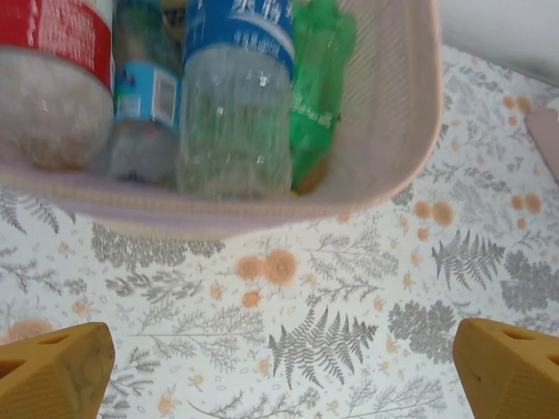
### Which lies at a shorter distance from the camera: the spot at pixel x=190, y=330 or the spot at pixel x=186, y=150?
the spot at pixel x=186, y=150

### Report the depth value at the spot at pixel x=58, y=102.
about 13.9 cm

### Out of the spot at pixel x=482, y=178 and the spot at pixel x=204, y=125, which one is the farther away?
the spot at pixel x=482, y=178

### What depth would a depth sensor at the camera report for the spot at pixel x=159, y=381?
about 37.9 cm

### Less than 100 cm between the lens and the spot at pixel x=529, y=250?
yep

